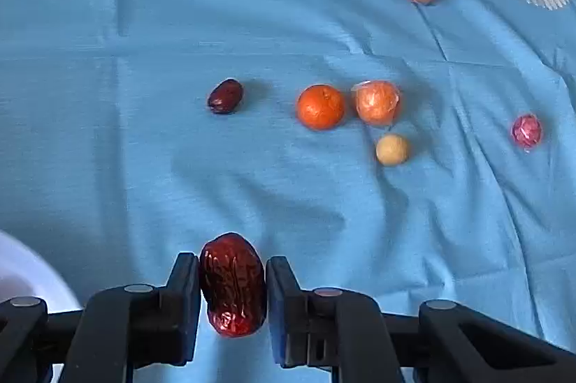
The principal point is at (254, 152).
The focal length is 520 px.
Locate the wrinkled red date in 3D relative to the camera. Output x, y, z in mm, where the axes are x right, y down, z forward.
(-1, 39, 138)

